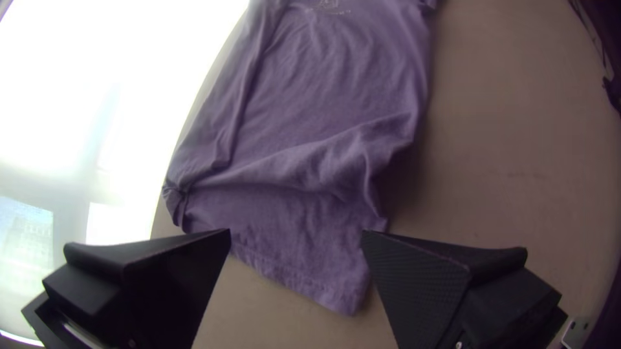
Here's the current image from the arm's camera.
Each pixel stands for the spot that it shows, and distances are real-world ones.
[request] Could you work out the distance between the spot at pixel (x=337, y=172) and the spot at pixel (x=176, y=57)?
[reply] 544 mm
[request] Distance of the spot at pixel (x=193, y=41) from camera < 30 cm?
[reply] no
